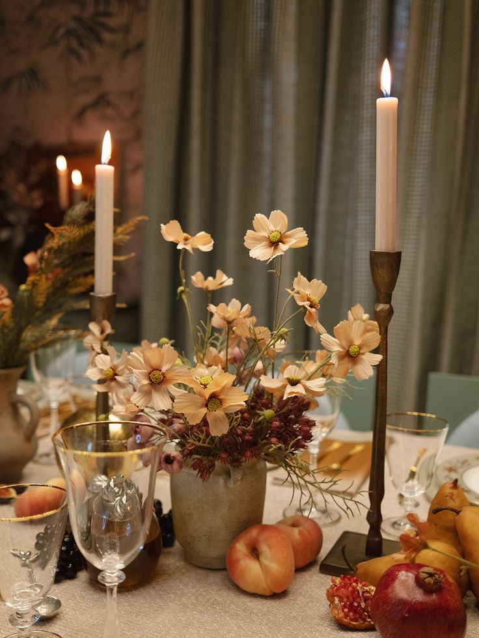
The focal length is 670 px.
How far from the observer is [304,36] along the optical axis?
2381 millimetres

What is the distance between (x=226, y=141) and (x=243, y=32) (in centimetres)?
41

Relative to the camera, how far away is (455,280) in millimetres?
2295

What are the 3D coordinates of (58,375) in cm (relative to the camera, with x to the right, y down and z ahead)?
(-33, 10, 123)

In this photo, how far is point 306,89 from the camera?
2.40 meters

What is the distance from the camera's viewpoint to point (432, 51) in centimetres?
221

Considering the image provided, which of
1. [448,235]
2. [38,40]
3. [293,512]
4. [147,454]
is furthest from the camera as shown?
[38,40]

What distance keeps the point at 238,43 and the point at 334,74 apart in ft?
1.41

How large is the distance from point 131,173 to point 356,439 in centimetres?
200

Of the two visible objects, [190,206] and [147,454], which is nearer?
[147,454]

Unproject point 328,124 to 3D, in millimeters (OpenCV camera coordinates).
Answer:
(320, -703, 2418)

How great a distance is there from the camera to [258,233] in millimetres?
775

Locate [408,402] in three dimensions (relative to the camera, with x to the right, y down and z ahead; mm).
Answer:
(589, 290, 2340)

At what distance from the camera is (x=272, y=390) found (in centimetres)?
76

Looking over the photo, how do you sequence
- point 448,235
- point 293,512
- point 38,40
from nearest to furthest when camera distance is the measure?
point 293,512 → point 448,235 → point 38,40

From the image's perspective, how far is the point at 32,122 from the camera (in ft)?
10.6

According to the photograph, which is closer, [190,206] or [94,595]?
[94,595]

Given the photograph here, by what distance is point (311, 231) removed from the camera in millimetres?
2537

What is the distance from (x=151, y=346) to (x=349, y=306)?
5.57 ft

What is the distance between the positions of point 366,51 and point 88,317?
1683mm

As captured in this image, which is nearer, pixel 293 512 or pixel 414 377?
pixel 293 512

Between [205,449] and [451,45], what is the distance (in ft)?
6.20

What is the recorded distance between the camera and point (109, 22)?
298 centimetres
